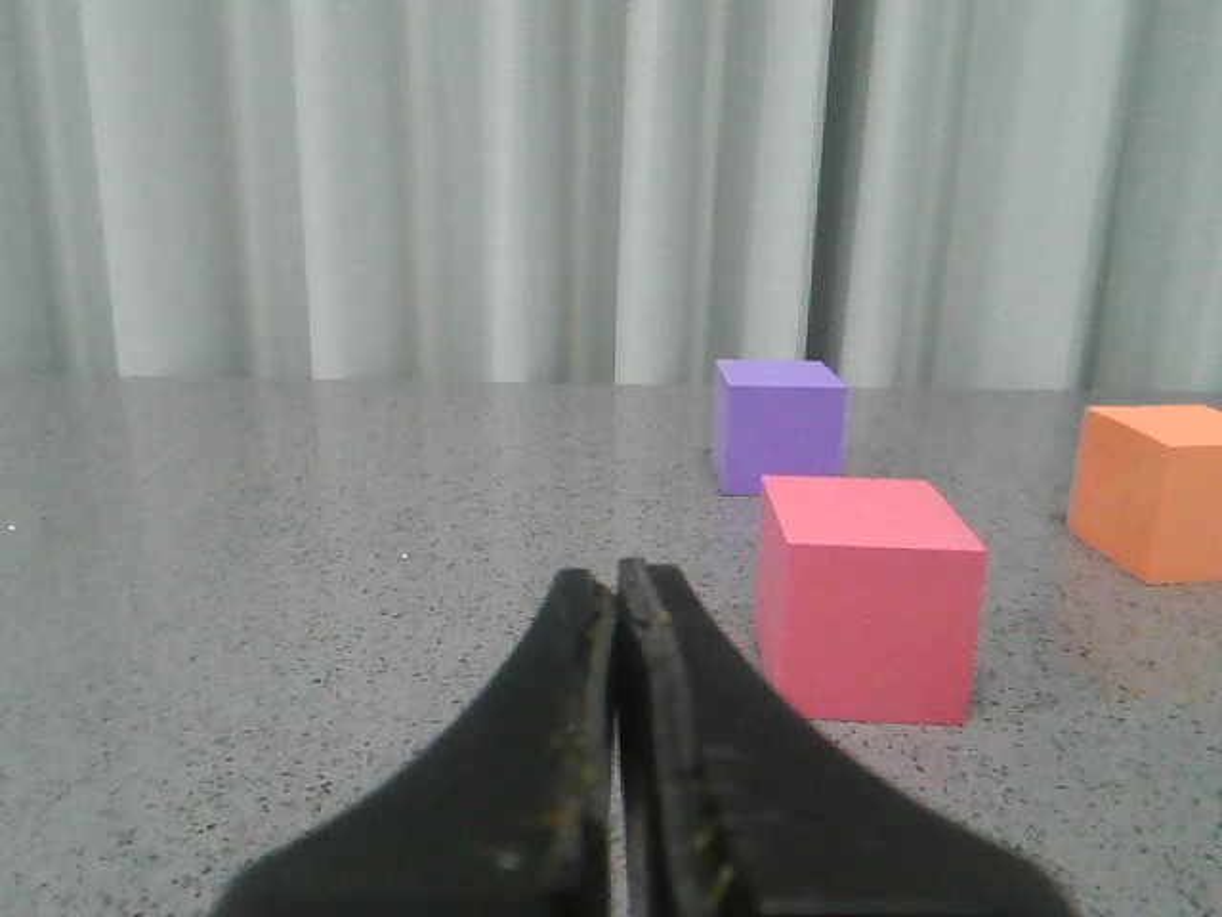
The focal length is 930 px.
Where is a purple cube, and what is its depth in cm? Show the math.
Pixel: (778, 426)
Opposite edges: (713, 426), (846, 426)
Apparent span = 846 - 713 = 133 px
Actual span: about 6.9 cm
Distance from the camera = focal length * actual span / apparent span = 930 * 6.9 / 133 = 48.2 cm
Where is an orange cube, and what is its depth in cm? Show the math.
Pixel: (1150, 490)
Opposite edges: (1144, 405), (1144, 581)
Apparent span = 581 - 405 = 176 px
Actual span: about 8.2 cm
Distance from the camera = focal length * actual span / apparent span = 930 * 8.2 / 176 = 43.3 cm
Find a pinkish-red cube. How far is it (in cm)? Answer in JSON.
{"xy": [869, 598], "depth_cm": 28.6}
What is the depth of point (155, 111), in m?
0.658
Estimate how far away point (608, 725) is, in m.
0.095
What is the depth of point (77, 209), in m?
0.684
